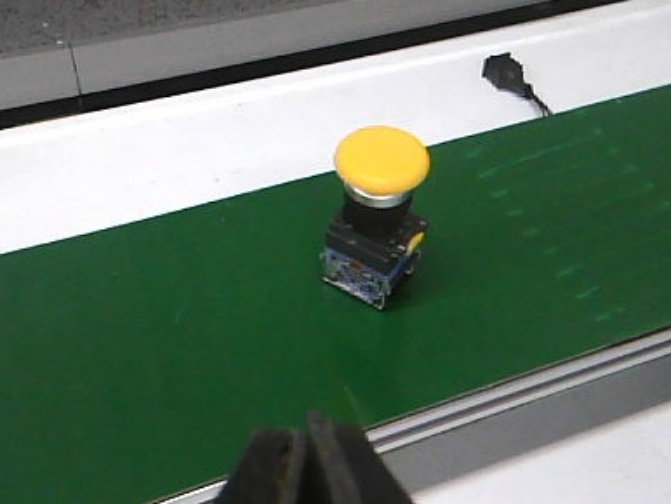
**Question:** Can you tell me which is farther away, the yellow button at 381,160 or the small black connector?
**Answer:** the small black connector

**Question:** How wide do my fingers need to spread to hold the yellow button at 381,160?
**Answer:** approx. 1.4 in

